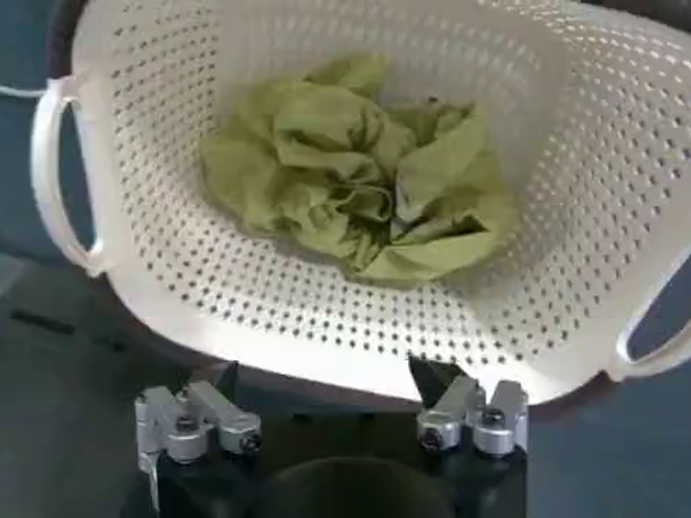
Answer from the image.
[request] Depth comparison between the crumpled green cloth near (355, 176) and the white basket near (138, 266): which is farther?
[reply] crumpled green cloth
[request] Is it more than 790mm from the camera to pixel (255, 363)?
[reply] No
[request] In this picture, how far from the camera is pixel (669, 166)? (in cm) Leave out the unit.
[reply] 33.6
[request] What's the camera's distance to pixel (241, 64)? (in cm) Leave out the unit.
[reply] 48.0
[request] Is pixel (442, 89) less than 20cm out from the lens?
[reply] No
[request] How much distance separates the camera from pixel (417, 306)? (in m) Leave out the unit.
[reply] 0.480
